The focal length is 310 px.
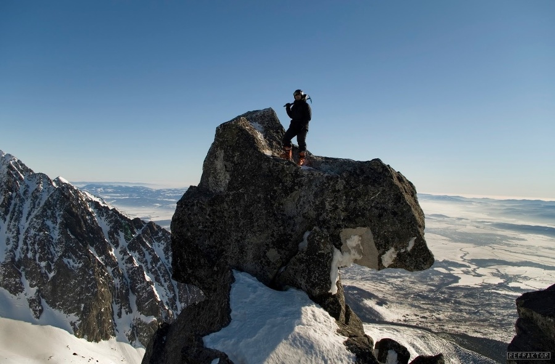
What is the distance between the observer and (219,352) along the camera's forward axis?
8.76 metres

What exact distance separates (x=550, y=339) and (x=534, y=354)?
1.24 metres

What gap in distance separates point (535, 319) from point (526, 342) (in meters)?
1.91

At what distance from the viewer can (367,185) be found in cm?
1335

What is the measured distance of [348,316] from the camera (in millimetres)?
14125

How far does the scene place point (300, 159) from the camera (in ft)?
50.1

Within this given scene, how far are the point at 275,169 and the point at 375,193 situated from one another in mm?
4623

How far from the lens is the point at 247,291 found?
38.5 ft

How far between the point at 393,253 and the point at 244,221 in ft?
22.1

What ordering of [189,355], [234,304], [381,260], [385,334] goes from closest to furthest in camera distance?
[189,355] → [234,304] → [381,260] → [385,334]

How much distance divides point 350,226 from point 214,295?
6.62 meters

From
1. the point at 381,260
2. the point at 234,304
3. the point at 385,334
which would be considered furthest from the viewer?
the point at 385,334

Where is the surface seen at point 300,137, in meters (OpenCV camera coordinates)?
(1.14, -2.27, 15.47)

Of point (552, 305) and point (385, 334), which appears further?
point (385, 334)

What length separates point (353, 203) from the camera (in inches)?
526

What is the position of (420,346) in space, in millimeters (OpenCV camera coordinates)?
(35620, 41082, 76500)

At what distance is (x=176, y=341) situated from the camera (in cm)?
1354

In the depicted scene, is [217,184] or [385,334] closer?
[217,184]

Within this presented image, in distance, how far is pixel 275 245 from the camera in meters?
13.8

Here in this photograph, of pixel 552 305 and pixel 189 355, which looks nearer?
pixel 189 355

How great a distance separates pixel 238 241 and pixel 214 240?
3.98ft

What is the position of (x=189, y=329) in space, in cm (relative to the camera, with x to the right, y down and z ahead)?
(-387, 647, 1340)

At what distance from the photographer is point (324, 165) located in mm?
15141
